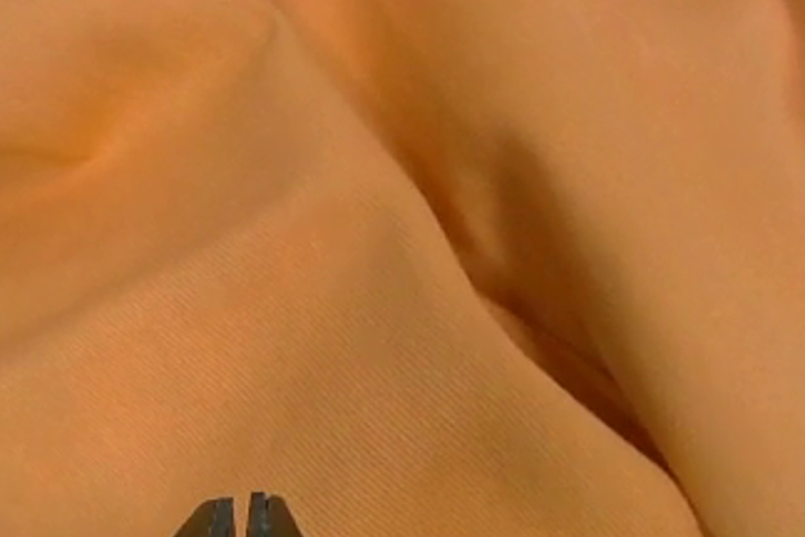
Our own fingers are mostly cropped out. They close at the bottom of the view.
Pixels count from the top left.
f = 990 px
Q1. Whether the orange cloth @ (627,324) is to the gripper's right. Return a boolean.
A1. True

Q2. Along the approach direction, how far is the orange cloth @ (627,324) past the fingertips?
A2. 7.8 centimetres.

